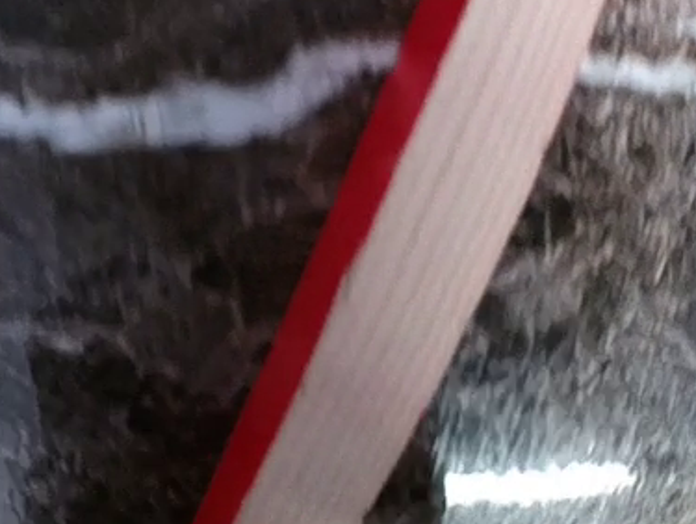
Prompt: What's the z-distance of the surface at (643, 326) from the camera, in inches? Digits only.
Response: 4.1

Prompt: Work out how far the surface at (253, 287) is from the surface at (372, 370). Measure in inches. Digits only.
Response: 0.8

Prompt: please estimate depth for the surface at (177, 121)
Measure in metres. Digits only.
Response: 0.079

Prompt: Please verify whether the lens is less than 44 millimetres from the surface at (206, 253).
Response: no

